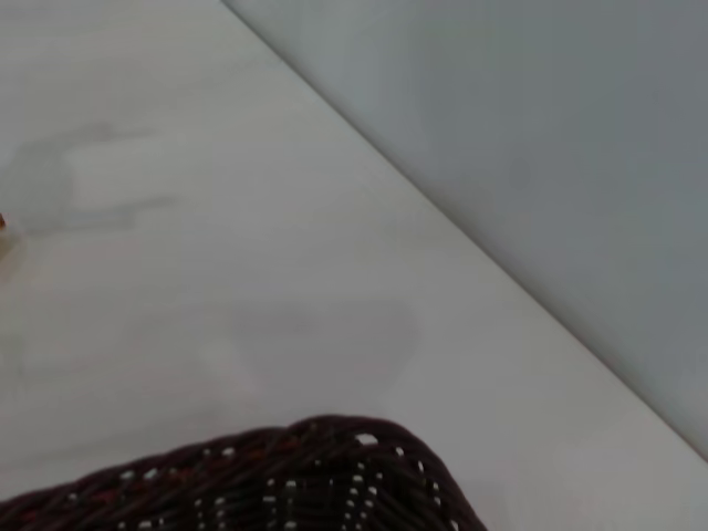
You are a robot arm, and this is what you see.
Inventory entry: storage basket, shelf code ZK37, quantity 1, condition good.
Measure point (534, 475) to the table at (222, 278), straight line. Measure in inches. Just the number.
8.6
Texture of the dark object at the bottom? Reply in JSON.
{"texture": "woven"}
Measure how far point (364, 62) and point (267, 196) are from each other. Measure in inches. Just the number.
4.9
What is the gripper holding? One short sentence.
No gripper is visible in the photo, and nothing can be seen being held.
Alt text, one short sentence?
The rim of a dark brown woven basket on a pale surface with grey streaks, beside a plain grey upright surface.
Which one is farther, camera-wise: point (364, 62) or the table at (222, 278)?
point (364, 62)
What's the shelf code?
ZK37
